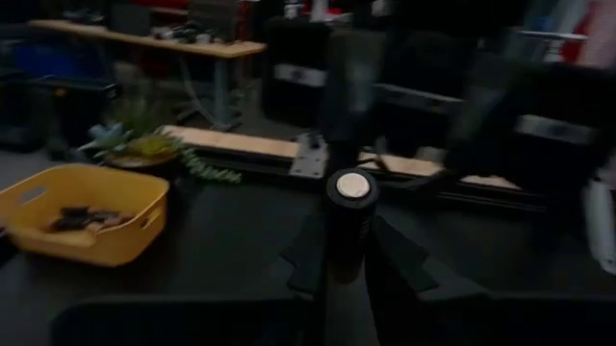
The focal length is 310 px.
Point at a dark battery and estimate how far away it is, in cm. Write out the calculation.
Location: (351, 190)
Edges: (324, 224), (370, 227)
Apparent span = sqrt((370 - 324)**2 + (227 - 224)**2) = 46 px
True span ~ 1.3 cm
Depth = focal length * true span / apparent span = 310 * 1.3 / 46 = 8.8 cm
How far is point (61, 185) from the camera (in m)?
0.377
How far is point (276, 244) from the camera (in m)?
0.388
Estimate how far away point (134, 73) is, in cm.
309.7
